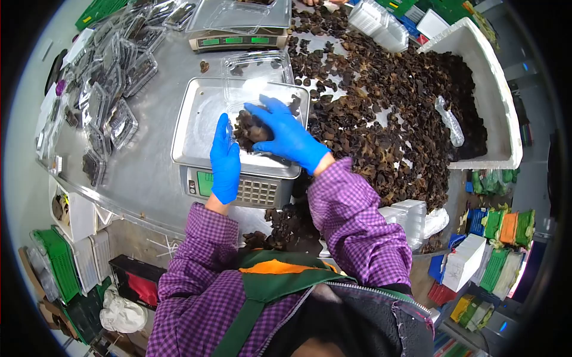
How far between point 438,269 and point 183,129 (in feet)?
8.344

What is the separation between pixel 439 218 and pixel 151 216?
1129mm

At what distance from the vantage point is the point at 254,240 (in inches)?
20.10

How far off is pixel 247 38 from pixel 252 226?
0.599m

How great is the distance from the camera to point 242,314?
0.562 feet

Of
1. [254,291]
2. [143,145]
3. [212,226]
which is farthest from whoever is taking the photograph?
[143,145]

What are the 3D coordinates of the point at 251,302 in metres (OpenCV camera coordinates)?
(-0.041, 0.161, 0.190)

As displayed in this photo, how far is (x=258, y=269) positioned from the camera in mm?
262

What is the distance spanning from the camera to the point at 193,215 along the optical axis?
33.7 centimetres

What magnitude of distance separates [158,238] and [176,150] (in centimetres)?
128.1

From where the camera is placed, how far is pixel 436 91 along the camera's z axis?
494 millimetres

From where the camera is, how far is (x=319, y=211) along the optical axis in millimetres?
367

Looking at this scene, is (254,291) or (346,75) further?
(346,75)

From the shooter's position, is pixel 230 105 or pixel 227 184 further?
pixel 230 105

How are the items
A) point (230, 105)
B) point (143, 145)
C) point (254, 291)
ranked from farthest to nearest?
1. point (143, 145)
2. point (230, 105)
3. point (254, 291)

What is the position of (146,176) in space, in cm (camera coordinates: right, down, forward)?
(-46.9, 0.1, 49.9)

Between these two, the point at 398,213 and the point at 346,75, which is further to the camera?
the point at 346,75

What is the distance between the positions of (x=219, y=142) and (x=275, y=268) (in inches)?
10.17

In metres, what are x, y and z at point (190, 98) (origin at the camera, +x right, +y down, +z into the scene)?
(-0.246, -0.206, 0.408)

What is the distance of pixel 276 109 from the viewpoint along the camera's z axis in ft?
1.121

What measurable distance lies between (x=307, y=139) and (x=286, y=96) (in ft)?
0.565

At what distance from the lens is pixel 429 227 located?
555 millimetres

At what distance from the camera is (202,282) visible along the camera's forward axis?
287 millimetres
